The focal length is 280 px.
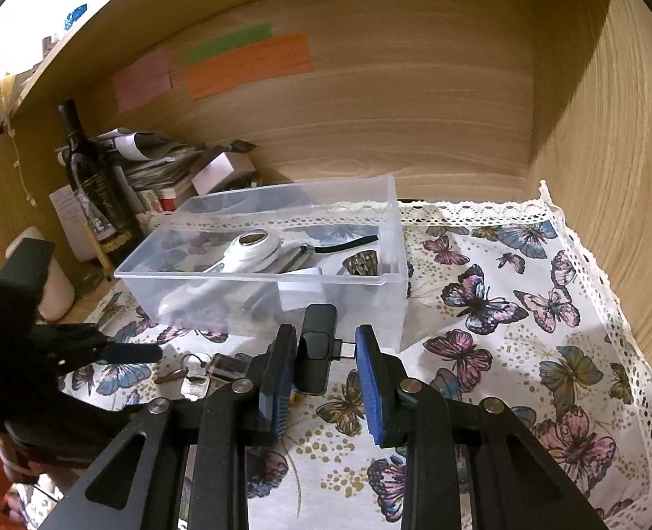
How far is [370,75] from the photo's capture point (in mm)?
301

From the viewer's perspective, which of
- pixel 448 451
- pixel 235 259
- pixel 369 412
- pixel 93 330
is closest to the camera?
pixel 448 451

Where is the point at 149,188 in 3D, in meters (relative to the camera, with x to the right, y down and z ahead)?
(-0.254, -0.112, 0.330)

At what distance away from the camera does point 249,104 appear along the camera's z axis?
13.79 inches

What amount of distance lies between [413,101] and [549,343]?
12.86 inches

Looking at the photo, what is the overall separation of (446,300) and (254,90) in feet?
1.22

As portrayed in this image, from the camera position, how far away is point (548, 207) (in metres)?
0.26

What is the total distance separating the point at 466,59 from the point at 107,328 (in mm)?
567

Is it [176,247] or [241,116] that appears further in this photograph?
[241,116]

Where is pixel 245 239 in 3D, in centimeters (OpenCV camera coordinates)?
(-8.5, -2.7, 28.6)

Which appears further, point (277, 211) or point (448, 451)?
point (277, 211)

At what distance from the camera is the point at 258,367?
3.50 inches

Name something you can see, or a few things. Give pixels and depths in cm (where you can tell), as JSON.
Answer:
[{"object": "lace-edged cloth", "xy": [554, 310]}, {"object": "clear plastic box", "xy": [393, 221]}, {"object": "small black USB adapter", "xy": [315, 351], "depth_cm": 11.5}, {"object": "dark bottle", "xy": [93, 181], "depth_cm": 26.3}]

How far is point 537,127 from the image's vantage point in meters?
0.26

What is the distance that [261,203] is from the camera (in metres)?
0.34

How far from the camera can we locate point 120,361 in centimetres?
17.2

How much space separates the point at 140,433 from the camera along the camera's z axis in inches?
2.03

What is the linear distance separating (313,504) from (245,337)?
0.15 metres
